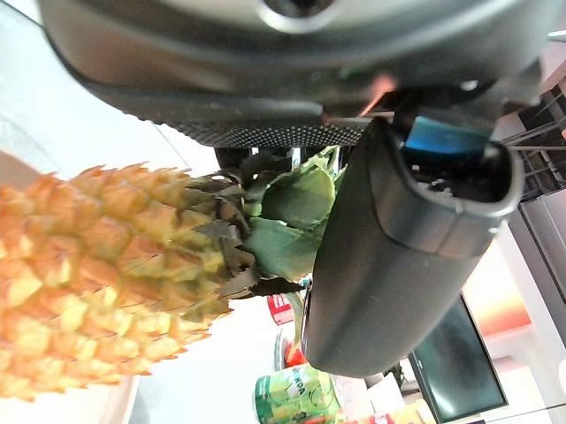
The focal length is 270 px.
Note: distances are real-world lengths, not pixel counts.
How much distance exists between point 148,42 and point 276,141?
0.039 m

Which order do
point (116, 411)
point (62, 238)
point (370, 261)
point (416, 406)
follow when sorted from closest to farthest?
point (370, 261)
point (62, 238)
point (116, 411)
point (416, 406)

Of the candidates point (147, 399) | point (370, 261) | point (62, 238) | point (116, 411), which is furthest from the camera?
point (147, 399)

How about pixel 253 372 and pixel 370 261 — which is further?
pixel 253 372

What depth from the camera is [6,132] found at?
18.1 cm

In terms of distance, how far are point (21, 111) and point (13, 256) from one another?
0.193m

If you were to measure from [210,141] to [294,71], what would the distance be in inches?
1.56

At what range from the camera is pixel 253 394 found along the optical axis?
34.6 cm

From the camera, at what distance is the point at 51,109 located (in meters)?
0.221

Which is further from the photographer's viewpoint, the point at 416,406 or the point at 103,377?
the point at 416,406

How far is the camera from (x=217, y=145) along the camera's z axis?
8.2 cm

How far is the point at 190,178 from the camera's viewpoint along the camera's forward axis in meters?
0.099

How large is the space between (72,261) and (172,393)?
209 mm

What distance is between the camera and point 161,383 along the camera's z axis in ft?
0.757

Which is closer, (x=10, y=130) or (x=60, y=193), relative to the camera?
(x=60, y=193)

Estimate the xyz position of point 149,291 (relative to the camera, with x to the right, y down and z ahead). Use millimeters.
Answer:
(-50, 23, 92)

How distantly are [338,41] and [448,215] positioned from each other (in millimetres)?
37

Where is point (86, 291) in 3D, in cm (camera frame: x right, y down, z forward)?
(-6.6, 2.2, 8.5)

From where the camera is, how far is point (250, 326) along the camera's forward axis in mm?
403

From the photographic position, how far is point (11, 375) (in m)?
0.080

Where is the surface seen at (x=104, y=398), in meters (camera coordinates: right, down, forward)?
(-0.113, 0.105, 0.159)

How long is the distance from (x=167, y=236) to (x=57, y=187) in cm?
4.3

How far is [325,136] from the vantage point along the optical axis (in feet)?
0.243
